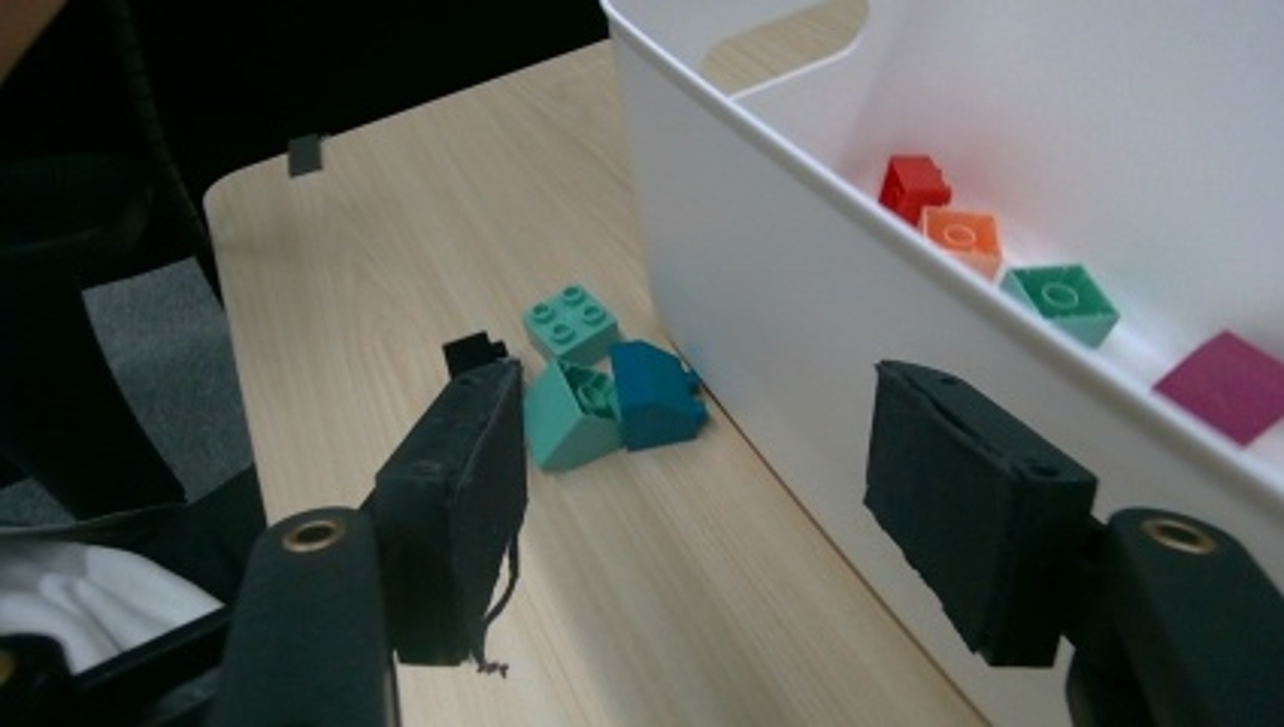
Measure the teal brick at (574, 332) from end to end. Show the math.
Real size ≈ 3.6 cm
Endpoints: (542, 300), (600, 358)
Apparent size = √((600 − 542)² + (358 − 300)²) = 82 px
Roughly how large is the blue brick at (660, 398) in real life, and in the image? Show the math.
Real size ≈ 3.8 cm
Endpoints: (653, 347), (667, 443)
Apparent size = √((667 − 653)² + (443 − 347)²) = 97 px
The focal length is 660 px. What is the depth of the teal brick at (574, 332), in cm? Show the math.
Distance = focal length × real size / apparent size = 660 × 3.6 / 82 = 29.0 cm
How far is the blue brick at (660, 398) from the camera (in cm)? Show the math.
Distance = focal length × real size / apparent size = 660 × 3.8 / 97 = 25.9 cm
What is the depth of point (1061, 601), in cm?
6.8
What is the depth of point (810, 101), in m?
0.285
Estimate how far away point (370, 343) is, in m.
0.317
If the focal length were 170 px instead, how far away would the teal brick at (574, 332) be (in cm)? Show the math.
Distance = focal length × real size / apparent size = 170 × 3.6 / 82 = 7.5 cm
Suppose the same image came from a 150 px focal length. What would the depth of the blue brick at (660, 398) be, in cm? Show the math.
Distance = focal length × real size / apparent size = 150 × 3.8 / 97 = 5.9 cm
